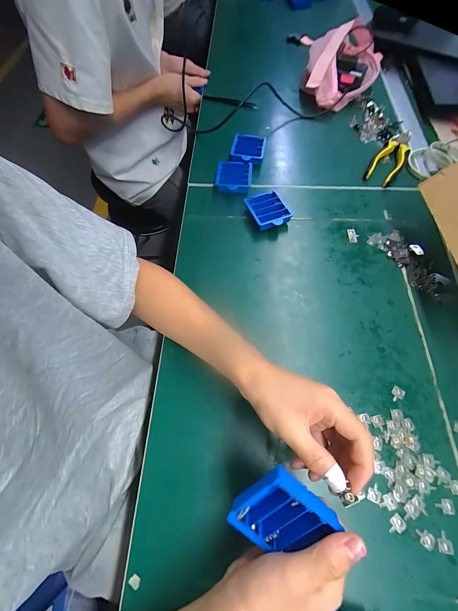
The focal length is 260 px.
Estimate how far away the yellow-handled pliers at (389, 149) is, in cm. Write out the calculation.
Edges: (403, 132), (366, 181)
Actual span across the view ~ 12.0 cm
Span in the image = sqrt((403 - 366)**2 + (181 - 132)**2) = 61 px
Distance from the camera = focal length * actual span / span in the image = 260 * 12.0 / 61 = 51.1 cm
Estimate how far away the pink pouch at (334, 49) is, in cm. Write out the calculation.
Edges: (301, 88), (372, 35)
Actual span across the view ~ 20.9 cm
Span in the image = sqrt((372 - 301)**2 + (88 - 35)**2) = 89 px
Distance from the camera = focal length * actual span / span in the image = 260 * 20.9 / 89 = 61.1 cm
